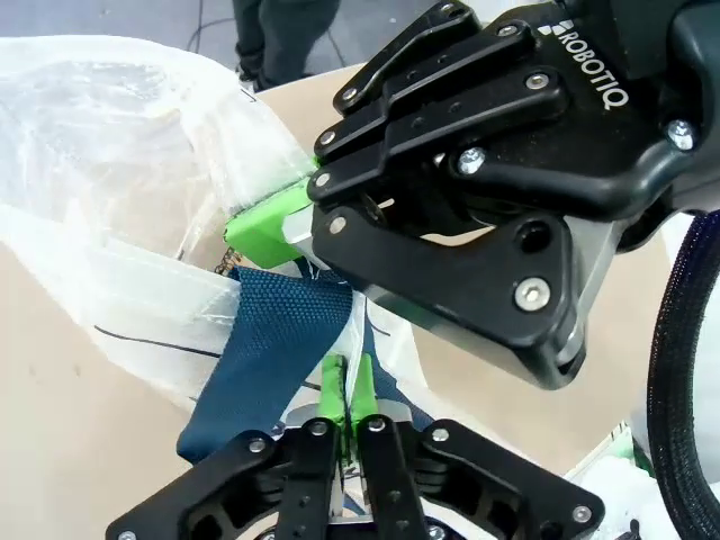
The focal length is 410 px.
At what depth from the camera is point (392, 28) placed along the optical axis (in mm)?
1448

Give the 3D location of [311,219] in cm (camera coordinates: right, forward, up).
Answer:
(-1.2, 10.3, 1.4)

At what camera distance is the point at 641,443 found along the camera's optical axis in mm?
719

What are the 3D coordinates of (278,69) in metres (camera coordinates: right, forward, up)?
(-0.240, 1.084, 0.609)

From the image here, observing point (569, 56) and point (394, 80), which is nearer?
point (569, 56)

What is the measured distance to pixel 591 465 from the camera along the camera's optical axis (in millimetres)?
663

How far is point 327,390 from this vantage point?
12.5 centimetres

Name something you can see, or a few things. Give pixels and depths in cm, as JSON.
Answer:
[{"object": "navy strap", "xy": [276, 350], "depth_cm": 13.1}]

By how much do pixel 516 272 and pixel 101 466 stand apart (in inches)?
17.69

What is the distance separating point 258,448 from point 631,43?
0.125 m

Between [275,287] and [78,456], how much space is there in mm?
394

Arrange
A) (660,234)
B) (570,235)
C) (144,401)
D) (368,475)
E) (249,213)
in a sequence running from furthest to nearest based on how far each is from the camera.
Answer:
(660,234) > (144,401) > (249,213) > (368,475) > (570,235)

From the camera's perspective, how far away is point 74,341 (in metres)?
0.337

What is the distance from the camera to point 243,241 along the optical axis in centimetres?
12.6

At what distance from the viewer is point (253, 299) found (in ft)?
0.381

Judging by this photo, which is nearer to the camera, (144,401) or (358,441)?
(358,441)

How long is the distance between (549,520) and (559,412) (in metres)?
0.486

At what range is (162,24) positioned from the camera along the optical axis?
1.184 meters
